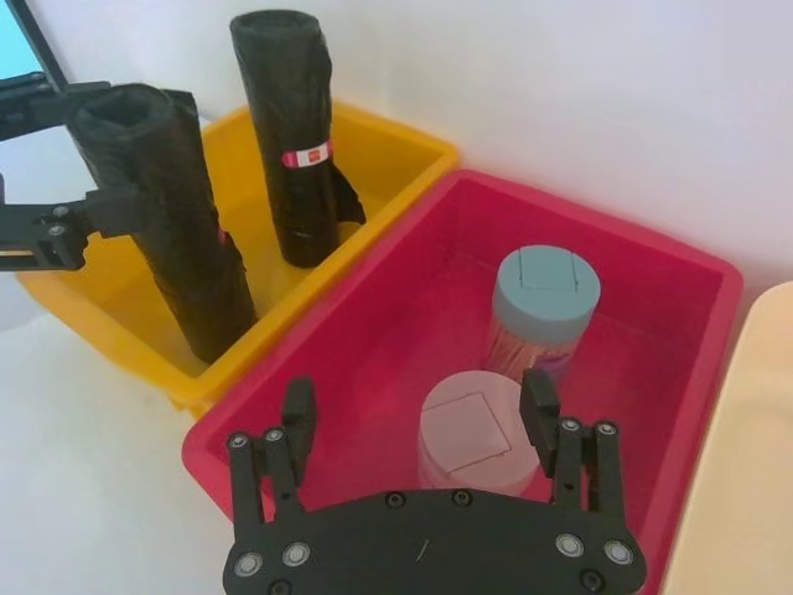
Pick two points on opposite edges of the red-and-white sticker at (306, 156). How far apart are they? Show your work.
True size ≈ 3.0 cm
Edge pixels: (283, 163), (331, 150)
Size in the image = √((331 − 283)² + (163 − 150)²) = 50 px
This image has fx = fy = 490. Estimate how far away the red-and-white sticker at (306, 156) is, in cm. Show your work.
Depth = focal length × true size / size in the image = 490 × 3.0 / 50 = 29.4 cm
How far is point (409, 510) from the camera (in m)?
0.111
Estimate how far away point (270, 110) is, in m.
0.264
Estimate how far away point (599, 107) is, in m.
0.273
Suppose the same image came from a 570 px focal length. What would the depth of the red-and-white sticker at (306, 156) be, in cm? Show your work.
Depth = focal length × true size / size in the image = 570 × 3.0 / 50 = 34.2 cm
